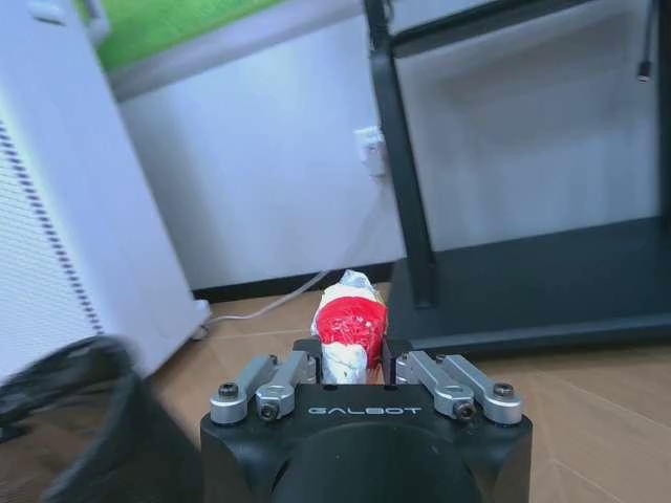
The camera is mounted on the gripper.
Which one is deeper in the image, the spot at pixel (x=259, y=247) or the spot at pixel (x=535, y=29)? The spot at pixel (x=259, y=247).
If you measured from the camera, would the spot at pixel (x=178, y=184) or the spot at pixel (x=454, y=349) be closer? The spot at pixel (x=454, y=349).
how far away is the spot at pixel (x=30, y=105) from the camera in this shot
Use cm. 73.7 centimeters.
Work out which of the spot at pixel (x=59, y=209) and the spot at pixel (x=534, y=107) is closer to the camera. The spot at pixel (x=59, y=209).
